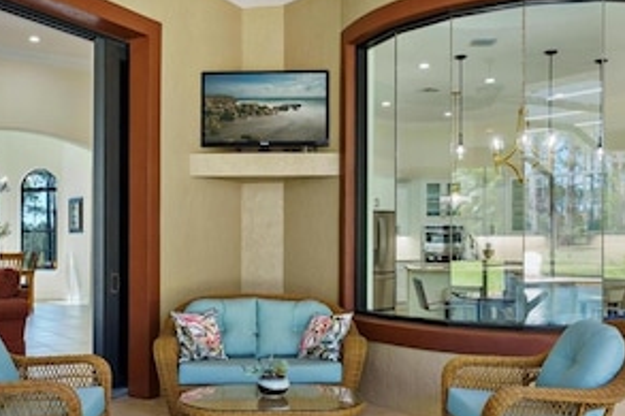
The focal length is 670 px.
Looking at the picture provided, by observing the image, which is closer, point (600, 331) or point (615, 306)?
point (600, 331)

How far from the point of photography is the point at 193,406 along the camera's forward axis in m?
3.47

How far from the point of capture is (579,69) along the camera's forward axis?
737 cm

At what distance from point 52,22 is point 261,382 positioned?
331 centimetres

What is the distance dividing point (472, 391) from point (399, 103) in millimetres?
3349

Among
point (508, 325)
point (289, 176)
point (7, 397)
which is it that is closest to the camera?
point (7, 397)

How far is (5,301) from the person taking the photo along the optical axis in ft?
20.9

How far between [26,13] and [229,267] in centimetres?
274

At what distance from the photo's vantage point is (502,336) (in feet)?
15.7

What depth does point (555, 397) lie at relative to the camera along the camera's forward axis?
3.33 m

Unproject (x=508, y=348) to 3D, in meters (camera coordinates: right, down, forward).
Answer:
(1.37, 1.01, 4.76)

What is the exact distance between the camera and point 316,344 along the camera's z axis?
4942 millimetres

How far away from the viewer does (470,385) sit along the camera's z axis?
4112 millimetres

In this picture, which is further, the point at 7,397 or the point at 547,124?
the point at 547,124

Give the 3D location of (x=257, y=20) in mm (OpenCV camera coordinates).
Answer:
(-558, -1791, 6567)

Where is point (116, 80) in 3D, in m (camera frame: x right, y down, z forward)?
(-1.67, -1.07, 5.61)

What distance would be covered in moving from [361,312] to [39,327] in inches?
250

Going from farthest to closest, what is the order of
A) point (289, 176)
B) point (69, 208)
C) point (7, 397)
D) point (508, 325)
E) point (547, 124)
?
1. point (69, 208)
2. point (547, 124)
3. point (289, 176)
4. point (508, 325)
5. point (7, 397)

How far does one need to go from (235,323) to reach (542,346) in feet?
7.45

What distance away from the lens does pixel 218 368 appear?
14.9 ft

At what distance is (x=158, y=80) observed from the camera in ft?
18.5

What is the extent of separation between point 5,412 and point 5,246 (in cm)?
1207
